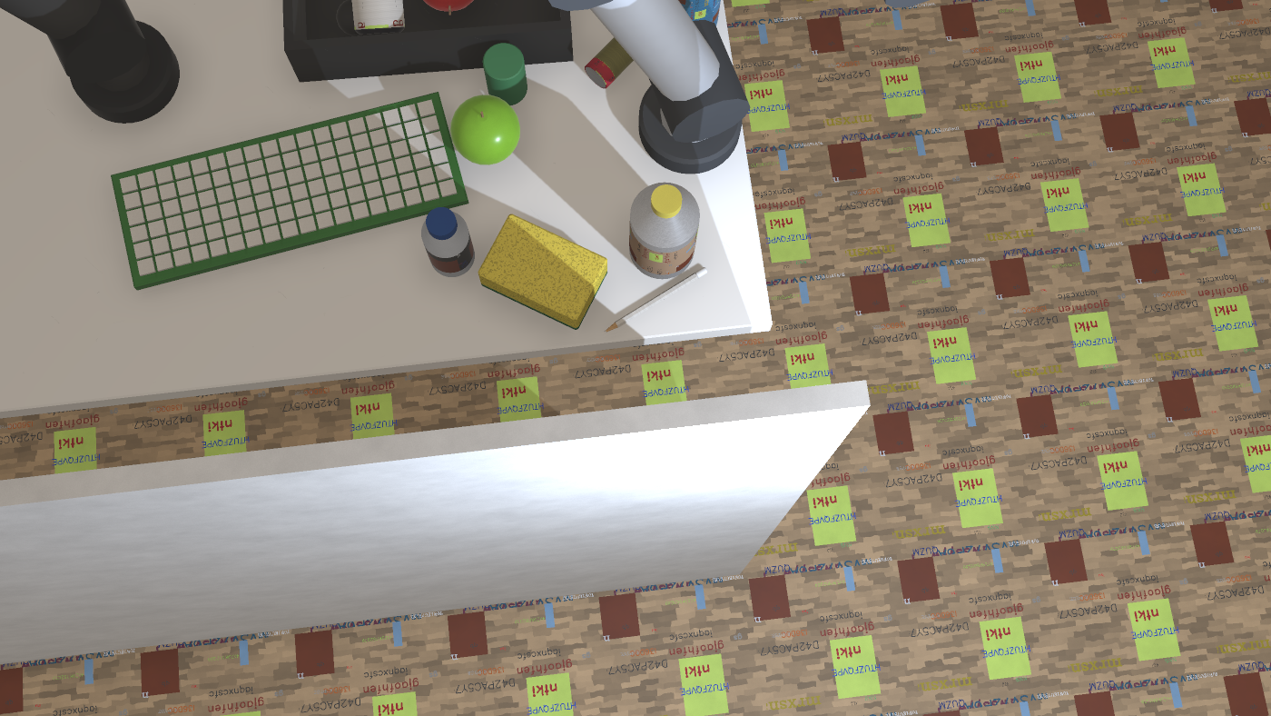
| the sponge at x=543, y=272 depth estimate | 1.47m |
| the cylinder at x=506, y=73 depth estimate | 1.50m |
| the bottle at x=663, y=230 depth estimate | 1.41m |
